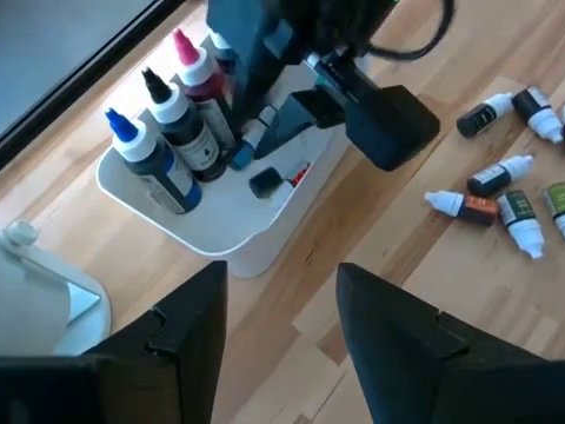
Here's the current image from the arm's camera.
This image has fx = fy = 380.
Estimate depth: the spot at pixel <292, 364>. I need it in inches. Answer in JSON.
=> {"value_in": 10.9}
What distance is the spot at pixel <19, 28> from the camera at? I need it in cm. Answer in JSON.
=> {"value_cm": 210.0}
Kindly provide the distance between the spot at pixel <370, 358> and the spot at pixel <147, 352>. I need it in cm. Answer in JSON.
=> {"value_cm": 5.1}
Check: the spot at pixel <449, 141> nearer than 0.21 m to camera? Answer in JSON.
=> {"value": false}
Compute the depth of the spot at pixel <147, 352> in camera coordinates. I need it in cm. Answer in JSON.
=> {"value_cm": 5.6}
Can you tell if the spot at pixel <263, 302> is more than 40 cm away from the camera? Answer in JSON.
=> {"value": false}
